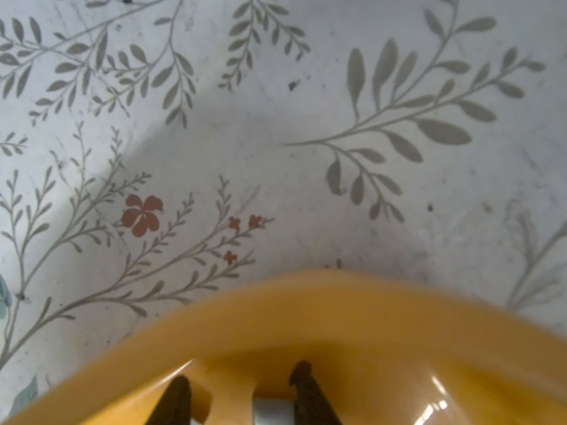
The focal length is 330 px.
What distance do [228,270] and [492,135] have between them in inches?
3.24

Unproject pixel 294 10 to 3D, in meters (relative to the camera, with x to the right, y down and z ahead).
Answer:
(0.003, -0.056, 0.099)

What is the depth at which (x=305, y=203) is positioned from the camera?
0.102m

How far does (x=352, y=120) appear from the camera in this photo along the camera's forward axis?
100mm

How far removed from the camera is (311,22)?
99mm

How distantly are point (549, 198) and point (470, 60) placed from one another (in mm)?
40

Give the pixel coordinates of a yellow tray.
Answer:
(351,295)

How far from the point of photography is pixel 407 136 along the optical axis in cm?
9.9

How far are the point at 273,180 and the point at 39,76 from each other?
90 mm

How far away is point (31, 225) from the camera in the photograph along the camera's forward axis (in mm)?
111

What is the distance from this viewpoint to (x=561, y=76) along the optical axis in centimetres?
9.4

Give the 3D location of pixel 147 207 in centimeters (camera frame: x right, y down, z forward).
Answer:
(-4.6, -0.2, 10.6)

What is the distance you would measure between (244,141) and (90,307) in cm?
7.6

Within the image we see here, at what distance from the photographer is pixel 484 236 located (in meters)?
0.098

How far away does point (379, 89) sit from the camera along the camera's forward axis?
0.098 meters
